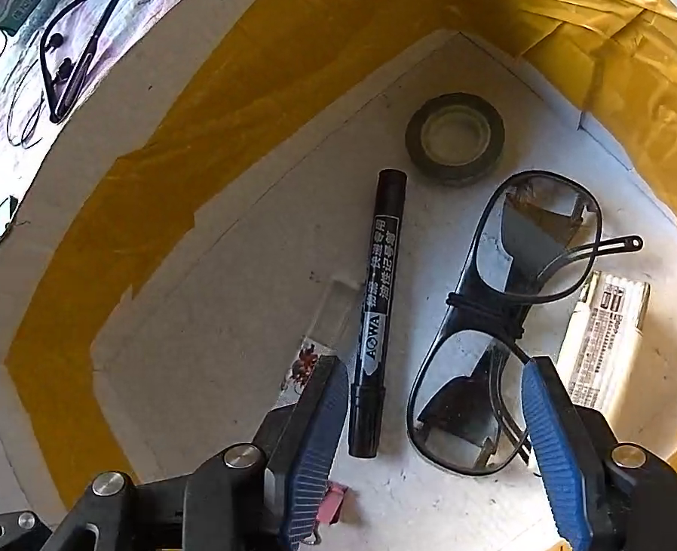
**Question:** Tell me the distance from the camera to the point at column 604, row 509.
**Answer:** 60 millimetres.

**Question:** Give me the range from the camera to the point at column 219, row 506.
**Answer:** 68 millimetres.

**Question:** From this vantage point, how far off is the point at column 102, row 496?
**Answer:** 71 millimetres.

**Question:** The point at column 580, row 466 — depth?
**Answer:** 69 millimetres.

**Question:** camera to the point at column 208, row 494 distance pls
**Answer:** 71 millimetres.

